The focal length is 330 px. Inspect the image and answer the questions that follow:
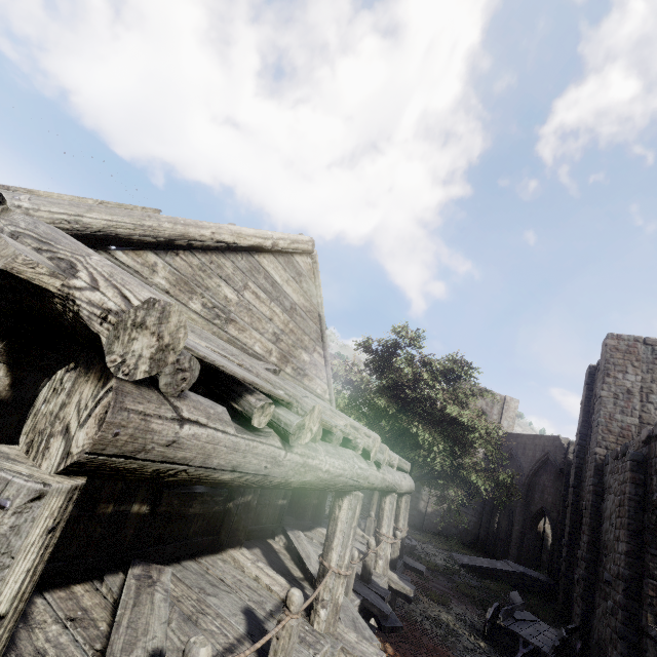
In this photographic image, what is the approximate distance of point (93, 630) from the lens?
304 cm

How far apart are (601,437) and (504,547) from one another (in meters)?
16.3

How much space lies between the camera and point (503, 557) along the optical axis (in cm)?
2525

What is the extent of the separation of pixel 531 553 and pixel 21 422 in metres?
31.6

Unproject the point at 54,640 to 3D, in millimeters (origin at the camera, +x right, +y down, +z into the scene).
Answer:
(-2328, 2651, 2795)

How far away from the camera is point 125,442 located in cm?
162

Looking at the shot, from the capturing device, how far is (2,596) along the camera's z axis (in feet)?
4.12

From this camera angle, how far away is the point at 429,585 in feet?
47.9

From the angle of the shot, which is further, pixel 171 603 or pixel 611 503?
pixel 611 503

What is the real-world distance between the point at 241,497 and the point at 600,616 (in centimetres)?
1437

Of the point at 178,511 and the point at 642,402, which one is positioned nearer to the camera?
the point at 178,511

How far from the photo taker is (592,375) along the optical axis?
19688mm

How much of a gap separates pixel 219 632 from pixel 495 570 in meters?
22.1

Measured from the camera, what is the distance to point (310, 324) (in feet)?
26.1

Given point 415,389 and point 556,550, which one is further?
point 556,550

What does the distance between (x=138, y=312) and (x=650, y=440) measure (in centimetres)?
1364

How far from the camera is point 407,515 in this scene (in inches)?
409

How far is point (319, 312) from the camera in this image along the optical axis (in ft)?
26.8

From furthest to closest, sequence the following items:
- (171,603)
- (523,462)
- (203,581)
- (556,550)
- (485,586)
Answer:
(523,462) > (556,550) > (485,586) > (203,581) > (171,603)

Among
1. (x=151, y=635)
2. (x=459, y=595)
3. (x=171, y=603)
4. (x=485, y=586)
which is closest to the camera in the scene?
(x=151, y=635)

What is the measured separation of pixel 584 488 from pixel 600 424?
14.2 feet

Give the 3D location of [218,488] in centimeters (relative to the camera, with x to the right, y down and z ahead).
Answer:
(-179, 259, 532)

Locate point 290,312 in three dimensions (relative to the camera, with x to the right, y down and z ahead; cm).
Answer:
(-84, -35, 714)
